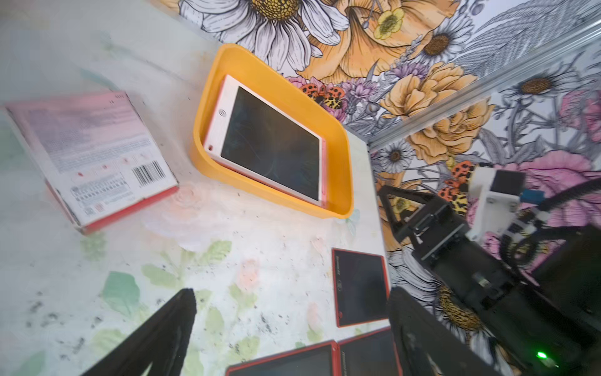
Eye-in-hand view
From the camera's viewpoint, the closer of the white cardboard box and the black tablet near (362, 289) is the white cardboard box.
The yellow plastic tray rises 0.068 m from the table.
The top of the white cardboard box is 0.044 m above the table.
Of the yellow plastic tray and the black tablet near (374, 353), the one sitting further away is the black tablet.
